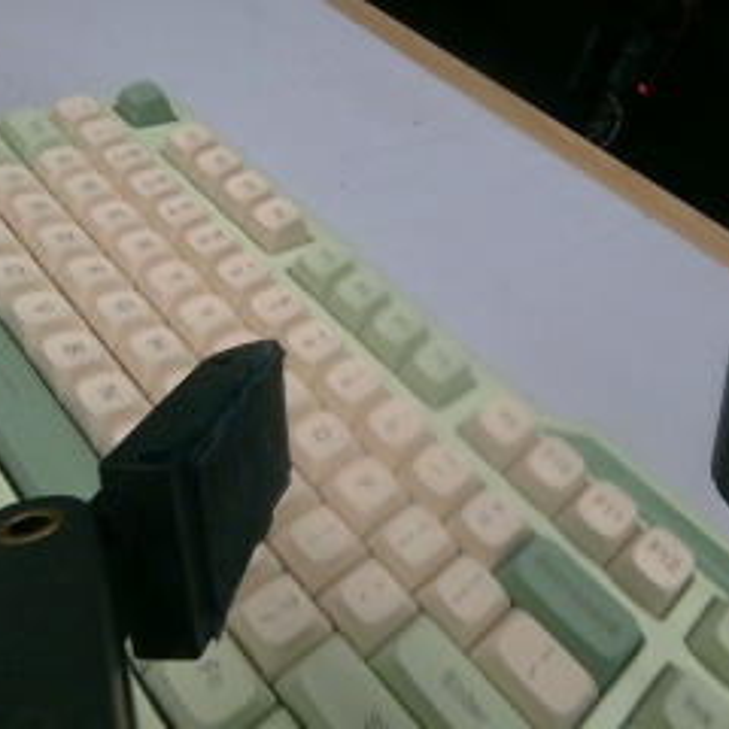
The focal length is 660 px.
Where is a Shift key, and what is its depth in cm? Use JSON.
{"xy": [554, 590], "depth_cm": 16.3}
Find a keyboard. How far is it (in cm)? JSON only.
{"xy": [59, 247], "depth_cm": 20.6}
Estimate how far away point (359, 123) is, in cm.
39.7
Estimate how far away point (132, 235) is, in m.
0.218
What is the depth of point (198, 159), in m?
0.251
